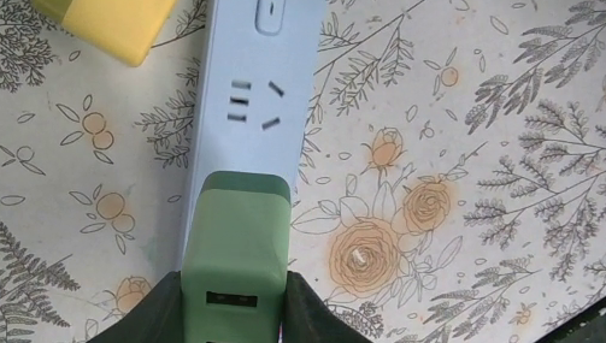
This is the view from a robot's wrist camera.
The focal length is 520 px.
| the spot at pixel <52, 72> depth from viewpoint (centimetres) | 20.7 |
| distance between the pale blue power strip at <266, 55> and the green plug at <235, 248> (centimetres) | 10.4 |
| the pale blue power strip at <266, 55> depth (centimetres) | 20.7 |
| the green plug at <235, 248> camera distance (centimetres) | 12.5 |
